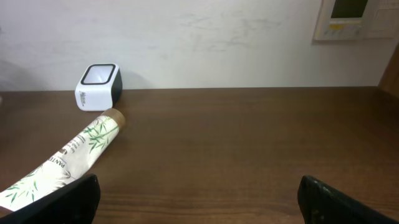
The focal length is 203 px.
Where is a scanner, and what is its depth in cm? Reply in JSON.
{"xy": [97, 86], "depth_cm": 49.3}
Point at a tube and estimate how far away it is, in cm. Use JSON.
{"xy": [62, 158], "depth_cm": 29.0}
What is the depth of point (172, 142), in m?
0.397
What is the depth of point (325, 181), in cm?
30.6
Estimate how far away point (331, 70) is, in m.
0.609
